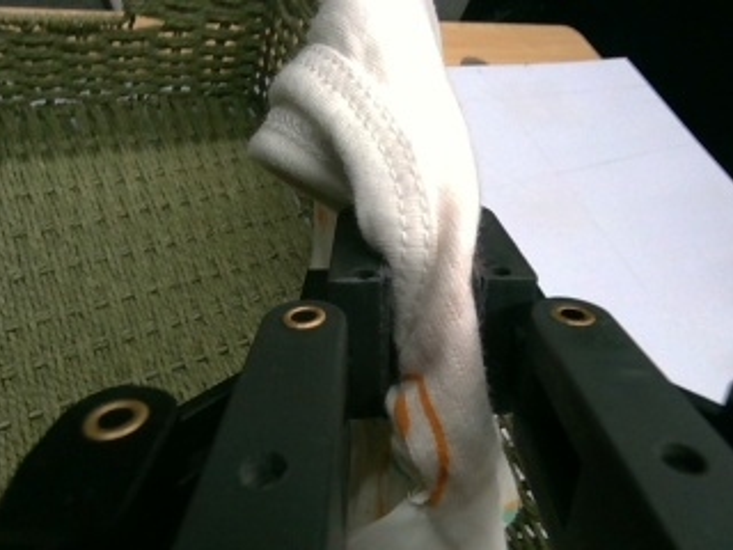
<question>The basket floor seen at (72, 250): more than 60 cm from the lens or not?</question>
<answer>No</answer>
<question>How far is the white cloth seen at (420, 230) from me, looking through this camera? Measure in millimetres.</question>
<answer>Approximately 91 mm</answer>
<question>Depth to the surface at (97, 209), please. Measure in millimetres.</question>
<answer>Approximately 285 mm</answer>
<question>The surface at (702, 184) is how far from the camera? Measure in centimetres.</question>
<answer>Approximately 55.1 cm</answer>
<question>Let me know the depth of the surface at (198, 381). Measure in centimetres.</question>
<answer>Approximately 25.5 cm</answer>
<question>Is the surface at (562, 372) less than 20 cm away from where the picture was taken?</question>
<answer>Yes</answer>
